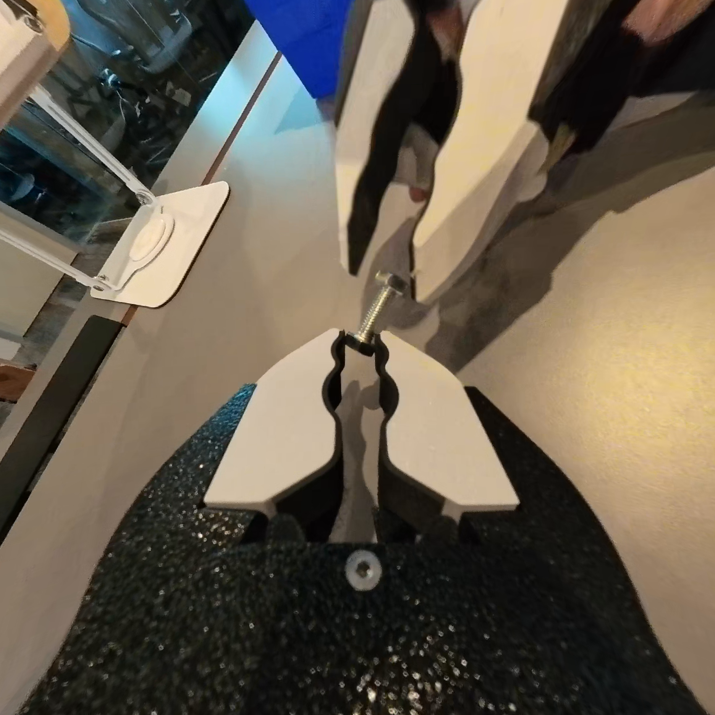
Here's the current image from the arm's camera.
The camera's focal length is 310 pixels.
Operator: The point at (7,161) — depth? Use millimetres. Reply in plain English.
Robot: The depth of the point at (7,161) is 2881 millimetres.
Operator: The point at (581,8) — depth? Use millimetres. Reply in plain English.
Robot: The depth of the point at (581,8) is 68 millimetres.
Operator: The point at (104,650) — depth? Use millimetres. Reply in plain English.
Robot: The depth of the point at (104,650) is 45 millimetres.
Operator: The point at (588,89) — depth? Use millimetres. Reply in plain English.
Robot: The depth of the point at (588,89) is 79 millimetres.
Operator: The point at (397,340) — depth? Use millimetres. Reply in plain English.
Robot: The depth of the point at (397,340) is 119 millimetres.
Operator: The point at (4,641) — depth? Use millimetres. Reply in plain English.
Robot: The depth of the point at (4,641) is 239 millimetres.
